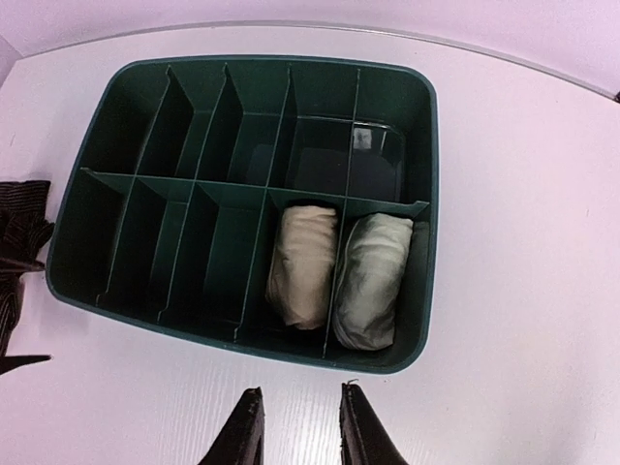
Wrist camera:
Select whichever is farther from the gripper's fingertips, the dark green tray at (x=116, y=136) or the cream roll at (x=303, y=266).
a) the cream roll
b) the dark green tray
b) the dark green tray

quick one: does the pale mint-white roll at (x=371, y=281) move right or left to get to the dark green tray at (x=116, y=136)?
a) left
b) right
a) left

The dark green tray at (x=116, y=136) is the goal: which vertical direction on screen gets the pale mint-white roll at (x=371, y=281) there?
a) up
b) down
a) up

